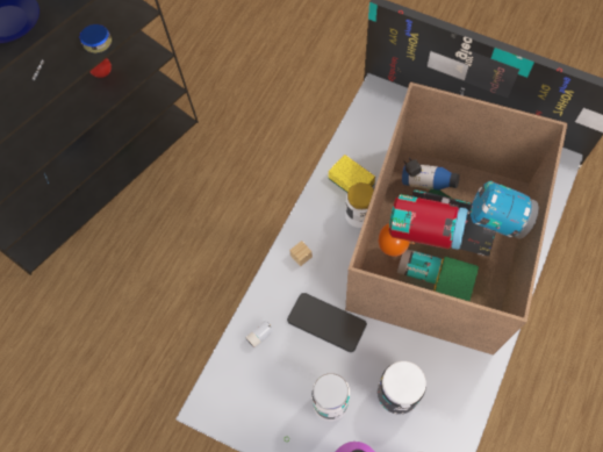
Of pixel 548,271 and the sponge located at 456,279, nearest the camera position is the sponge located at 456,279.
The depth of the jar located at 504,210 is 1067 millimetres.
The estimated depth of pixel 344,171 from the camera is 1313 millimetres.
